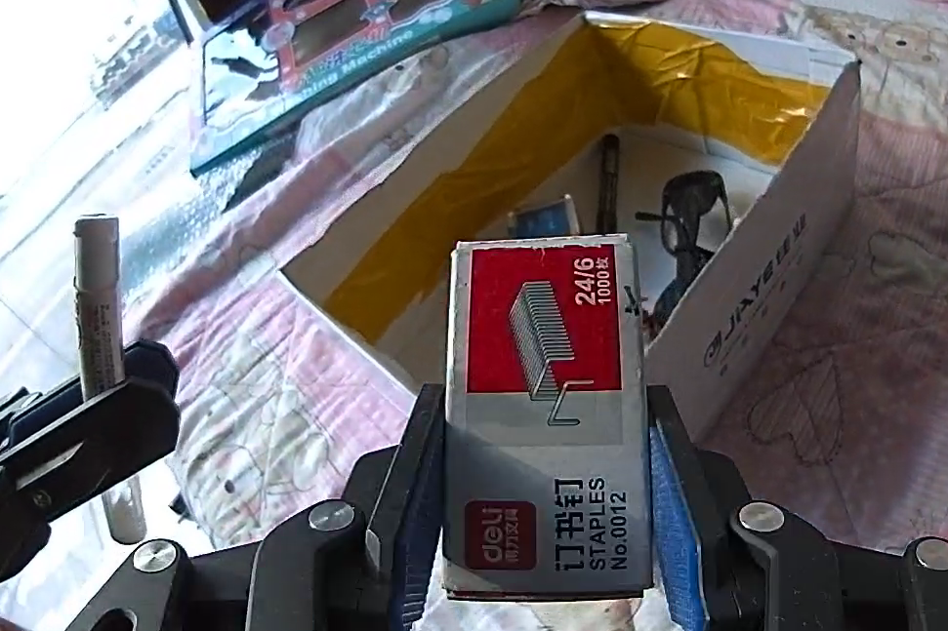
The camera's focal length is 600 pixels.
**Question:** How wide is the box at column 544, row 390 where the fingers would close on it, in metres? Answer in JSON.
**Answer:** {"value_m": 0.036}

